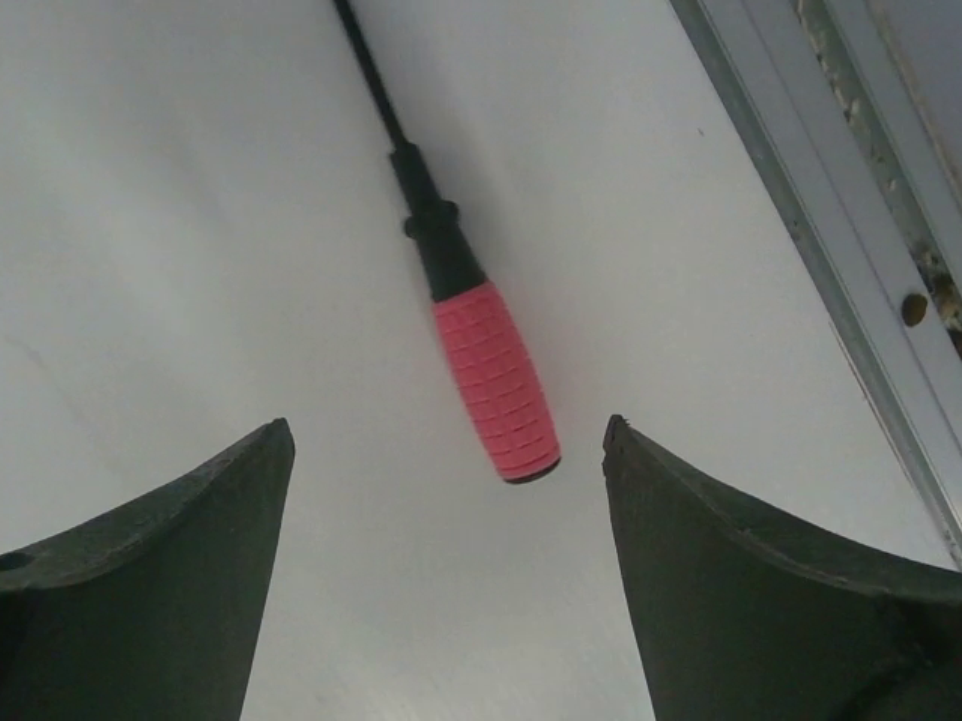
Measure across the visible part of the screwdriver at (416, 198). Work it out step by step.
Actual size ≈ 13.2 cm
Edge pixels: (348, 42), (539, 476)
Size in pixels = √((539 - 348)² + (476 - 42)²) = 474 px
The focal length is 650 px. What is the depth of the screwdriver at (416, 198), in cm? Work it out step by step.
Distance = focal length · actual size / size in pixels = 650 · 13.2 / 474 = 18.1 cm
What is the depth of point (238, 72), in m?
0.184
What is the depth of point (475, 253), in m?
0.189
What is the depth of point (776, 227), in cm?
17.6
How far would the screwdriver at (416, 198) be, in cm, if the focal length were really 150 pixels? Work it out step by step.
Distance = focal length · actual size / size in pixels = 150 · 13.2 / 474 = 4.2 cm
